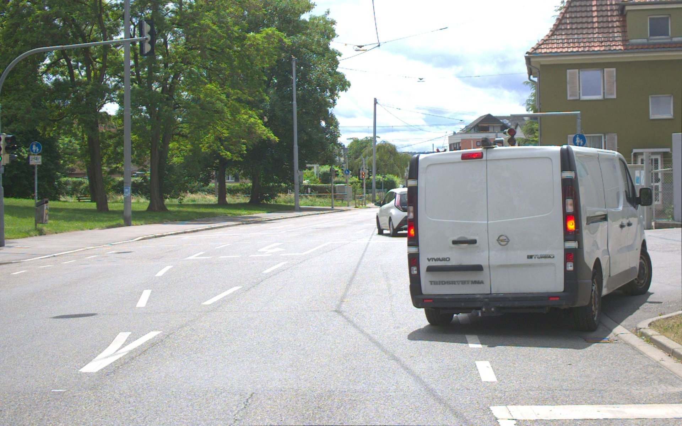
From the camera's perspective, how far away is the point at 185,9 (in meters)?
68.1

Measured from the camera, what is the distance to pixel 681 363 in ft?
34.4

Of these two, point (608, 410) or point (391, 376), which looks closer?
point (608, 410)

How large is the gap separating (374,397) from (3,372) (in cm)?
332

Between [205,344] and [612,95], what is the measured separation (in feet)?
138

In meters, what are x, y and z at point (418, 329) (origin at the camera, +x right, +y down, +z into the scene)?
(0.87, 1.31, 13.22)

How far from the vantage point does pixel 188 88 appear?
2657 inches

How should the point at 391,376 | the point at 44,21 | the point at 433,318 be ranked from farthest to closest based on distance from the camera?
the point at 44,21 > the point at 433,318 > the point at 391,376

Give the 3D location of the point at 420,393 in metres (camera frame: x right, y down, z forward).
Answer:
(0.62, 1.39, 9.20)

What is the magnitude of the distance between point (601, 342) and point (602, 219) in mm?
1306

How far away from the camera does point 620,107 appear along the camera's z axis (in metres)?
51.2

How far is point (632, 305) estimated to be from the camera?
15.3m

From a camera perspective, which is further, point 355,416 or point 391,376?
point 391,376

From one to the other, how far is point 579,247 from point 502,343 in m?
1.20

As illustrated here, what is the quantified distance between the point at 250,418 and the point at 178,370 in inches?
83.2

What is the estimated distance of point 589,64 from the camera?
51.4 m

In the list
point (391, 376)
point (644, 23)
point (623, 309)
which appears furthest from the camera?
point (644, 23)

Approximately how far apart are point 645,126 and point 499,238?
40.7 m

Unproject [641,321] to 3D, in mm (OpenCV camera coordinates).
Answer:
(3363, 1240, 13510)

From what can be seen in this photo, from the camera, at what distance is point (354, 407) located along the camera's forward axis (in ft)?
28.4

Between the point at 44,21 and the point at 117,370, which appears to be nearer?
the point at 117,370

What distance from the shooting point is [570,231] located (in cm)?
1200

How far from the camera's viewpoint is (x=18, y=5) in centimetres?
6282
